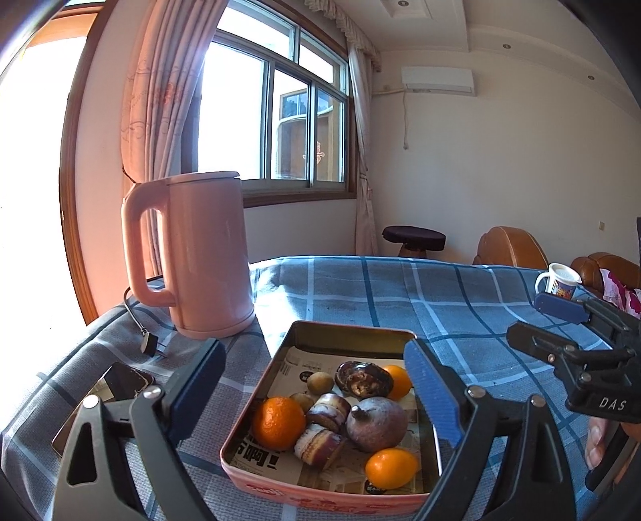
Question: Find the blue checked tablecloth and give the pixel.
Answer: (440, 296)

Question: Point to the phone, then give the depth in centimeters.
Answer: (116, 384), 19.4 centimeters

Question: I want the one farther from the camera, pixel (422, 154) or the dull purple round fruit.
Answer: pixel (422, 154)

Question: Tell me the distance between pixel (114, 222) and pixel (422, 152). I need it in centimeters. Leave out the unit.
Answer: 264.5

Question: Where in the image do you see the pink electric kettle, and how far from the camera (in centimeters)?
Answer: (200, 256), 29.6 centimeters

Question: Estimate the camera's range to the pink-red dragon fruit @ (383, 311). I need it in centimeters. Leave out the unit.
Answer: pink-red dragon fruit not visible

